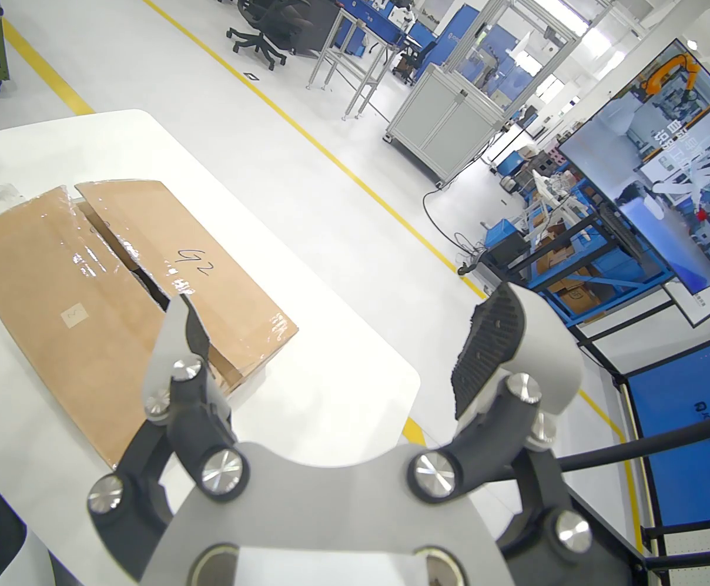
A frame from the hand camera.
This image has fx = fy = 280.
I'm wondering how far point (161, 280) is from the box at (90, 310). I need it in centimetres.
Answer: Looks like 7.0 cm.
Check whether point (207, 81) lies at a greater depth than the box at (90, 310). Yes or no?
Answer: yes
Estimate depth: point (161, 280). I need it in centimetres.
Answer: Close to 30.0 cm.
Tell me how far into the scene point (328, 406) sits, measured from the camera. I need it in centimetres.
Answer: Close to 52.8 cm.
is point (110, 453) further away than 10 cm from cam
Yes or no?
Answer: yes
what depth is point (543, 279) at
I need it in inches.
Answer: It's 107.3 in away.
